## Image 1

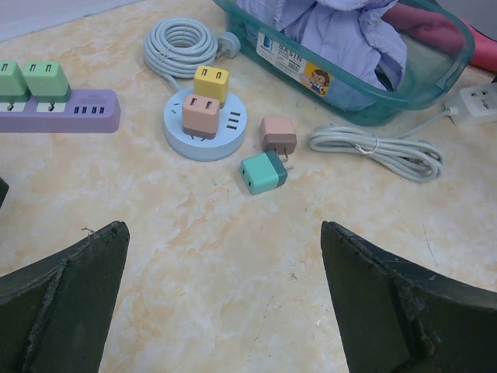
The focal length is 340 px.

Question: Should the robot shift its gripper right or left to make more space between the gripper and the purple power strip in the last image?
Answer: Right.

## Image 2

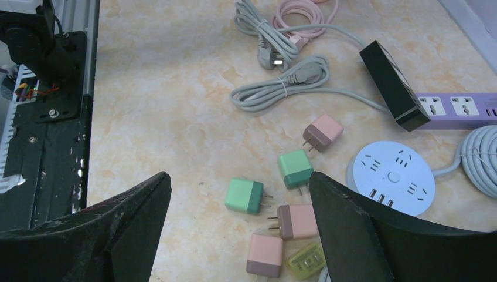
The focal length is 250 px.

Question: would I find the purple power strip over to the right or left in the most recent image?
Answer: Right.

